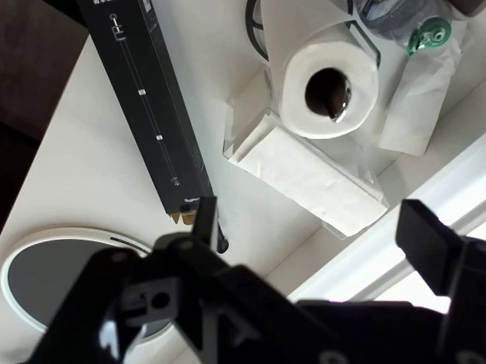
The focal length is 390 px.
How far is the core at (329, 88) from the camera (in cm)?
33.4
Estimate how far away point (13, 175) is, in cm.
145.6
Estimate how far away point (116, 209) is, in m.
0.843
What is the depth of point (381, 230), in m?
0.739
